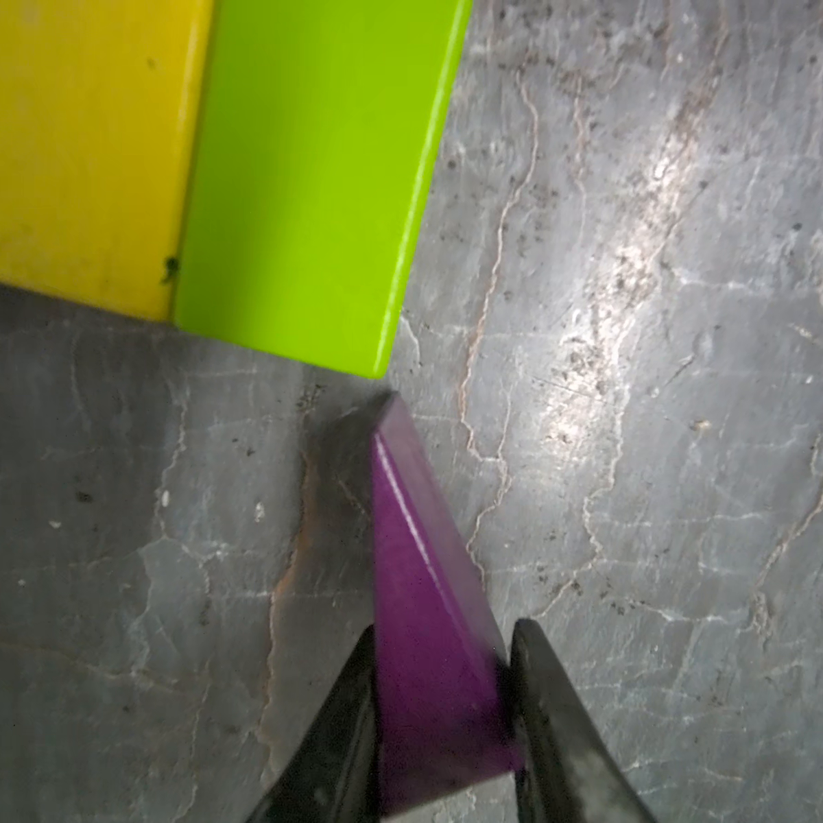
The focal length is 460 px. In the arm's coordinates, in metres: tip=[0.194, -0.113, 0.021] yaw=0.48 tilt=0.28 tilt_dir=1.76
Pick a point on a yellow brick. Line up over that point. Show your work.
Yellow brick: at (49, 142)
Spot straight below the gripper: (450, 653)
Offset right in the image ~ -0.048 m
Offset up in the image ~ 0.085 m
Image right, in the arm's axes = (cos(yaw), sin(yaw)) = (cos(0.48), sin(0.48)) = (0.887, 0.462)
Image up, in the arm's axes = (-sin(yaw), cos(yaw)) = (-0.462, 0.887)
Move = offset right * image right + offset up * image up = -0.048 * (0.887, 0.462) + 0.085 * (-0.462, 0.887) = (-0.082, 0.053) m
Target = tip + move = (0.194, -0.113) + (-0.082, 0.053) = (0.112, -0.060) m
Length of the move = sqrt((-0.082)**2 + 0.053**2) = 0.098 m
Lined up to begin with (within 0.02 m)? 0.098 >= 0.02, so no
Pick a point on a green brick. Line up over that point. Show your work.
Green brick: at (306, 179)
Spot straight below the gripper: (450, 653)
Offset right in the image ~ -0.019 m
Offset up in the image ~ 0.082 m
Image right, in the arm's axes = (cos(yaw), sin(yaw)) = (cos(0.48), sin(0.48)) = (0.887, 0.462)
Image up, in the arm's axes = (-sin(yaw), cos(yaw)) = (-0.462, 0.887)
Move = offset right * image right + offset up * image up = -0.019 * (0.887, 0.462) + 0.082 * (-0.462, 0.887) = (-0.055, 0.064) m
Target = tip + move = (0.194, -0.113) + (-0.055, 0.064) = (0.139, -0.049) m
Length of the move = sqrt((-0.055)**2 + 0.064**2) = 0.084 m
Lined up to begin with (within 0.02 m)? 0.084 >= 0.02, so no
